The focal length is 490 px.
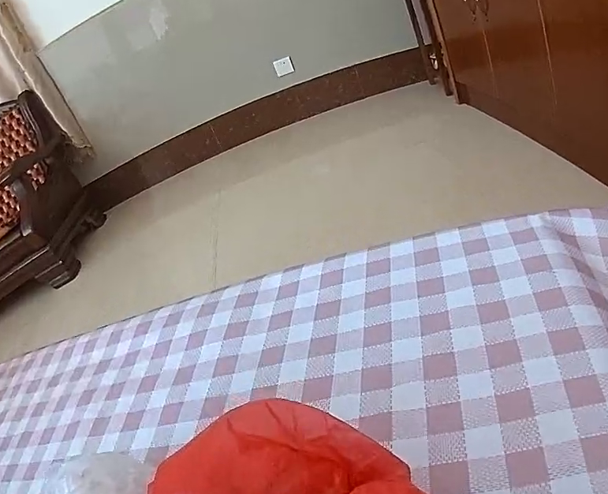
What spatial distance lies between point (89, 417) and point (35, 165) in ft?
6.860

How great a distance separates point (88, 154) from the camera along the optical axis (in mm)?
2352

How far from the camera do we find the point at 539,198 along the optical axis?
1133 millimetres

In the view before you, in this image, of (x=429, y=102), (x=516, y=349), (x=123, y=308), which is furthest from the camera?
(x=429, y=102)

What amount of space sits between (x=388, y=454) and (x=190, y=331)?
0.195 m

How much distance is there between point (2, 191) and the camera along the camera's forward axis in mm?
2149

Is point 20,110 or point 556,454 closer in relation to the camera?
point 556,454

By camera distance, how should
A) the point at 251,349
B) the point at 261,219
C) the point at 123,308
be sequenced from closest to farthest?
the point at 251,349, the point at 123,308, the point at 261,219

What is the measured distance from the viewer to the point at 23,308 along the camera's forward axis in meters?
1.945

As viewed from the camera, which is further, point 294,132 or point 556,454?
point 294,132

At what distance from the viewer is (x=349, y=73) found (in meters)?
2.353

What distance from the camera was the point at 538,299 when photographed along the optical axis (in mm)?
211

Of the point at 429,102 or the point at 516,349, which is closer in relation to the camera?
the point at 516,349

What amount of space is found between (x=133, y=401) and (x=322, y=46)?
229.8 cm

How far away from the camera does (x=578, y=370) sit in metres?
0.169

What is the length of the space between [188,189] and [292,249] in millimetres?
1042

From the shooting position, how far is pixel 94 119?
2.310 m

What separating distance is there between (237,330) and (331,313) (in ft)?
0.198

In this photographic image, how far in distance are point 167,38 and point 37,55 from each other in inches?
26.99

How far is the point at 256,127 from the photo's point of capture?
2.440 m

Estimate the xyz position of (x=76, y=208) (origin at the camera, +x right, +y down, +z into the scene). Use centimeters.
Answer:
(-110.4, -24.2, 219.4)

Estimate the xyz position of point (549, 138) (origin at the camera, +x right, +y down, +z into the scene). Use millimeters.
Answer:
(705, -362, 1295)

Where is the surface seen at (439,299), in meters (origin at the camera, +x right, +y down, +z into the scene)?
(0.068, 0.025, 0.238)
